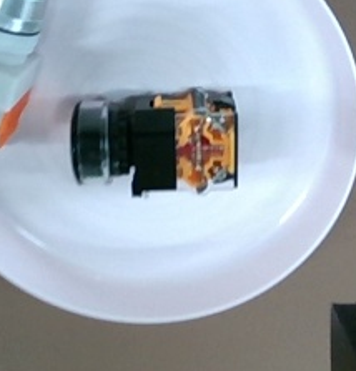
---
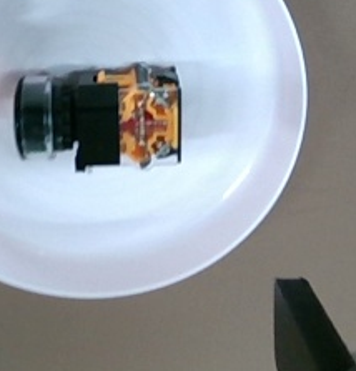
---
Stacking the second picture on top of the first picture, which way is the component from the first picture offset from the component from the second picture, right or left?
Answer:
right
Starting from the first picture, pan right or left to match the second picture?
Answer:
right
